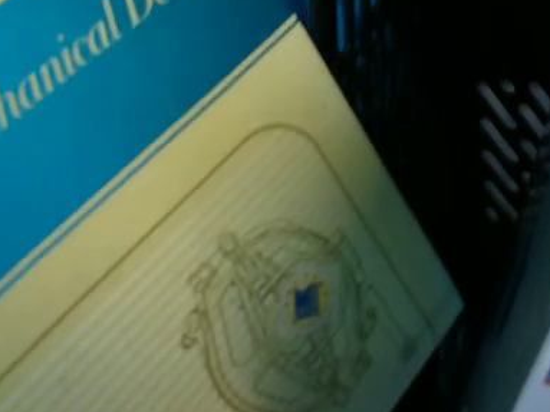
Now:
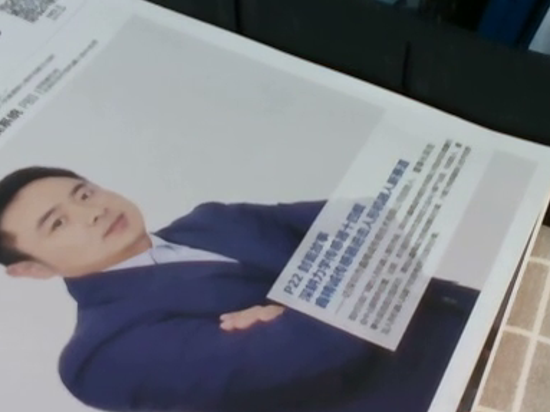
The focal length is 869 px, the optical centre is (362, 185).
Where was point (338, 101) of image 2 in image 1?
out of view
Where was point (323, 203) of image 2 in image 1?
out of view
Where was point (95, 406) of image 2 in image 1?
out of view
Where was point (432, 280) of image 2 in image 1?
out of view
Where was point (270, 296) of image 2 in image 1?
out of view
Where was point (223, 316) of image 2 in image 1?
out of view
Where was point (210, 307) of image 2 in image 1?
out of view
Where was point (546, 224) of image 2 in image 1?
out of view
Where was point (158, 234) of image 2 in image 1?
out of view
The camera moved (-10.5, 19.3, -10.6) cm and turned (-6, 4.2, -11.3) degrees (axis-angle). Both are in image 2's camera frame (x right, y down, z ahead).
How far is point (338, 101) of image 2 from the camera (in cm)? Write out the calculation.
Match in image 1: out of view, so can't triangulate
Estimated depth ≈ 38.3 cm
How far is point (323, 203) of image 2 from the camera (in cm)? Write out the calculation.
Match in image 1: out of view, so can't triangulate
Estimated depth ≈ 35.0 cm
